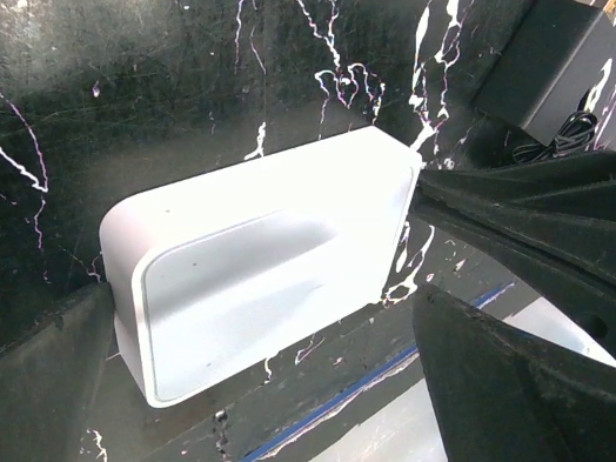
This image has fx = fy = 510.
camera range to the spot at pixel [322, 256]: 0.164 meters.
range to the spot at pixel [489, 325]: 0.108 meters.
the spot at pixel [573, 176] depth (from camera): 0.206 meters.
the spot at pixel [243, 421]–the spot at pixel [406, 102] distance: 0.171 meters.
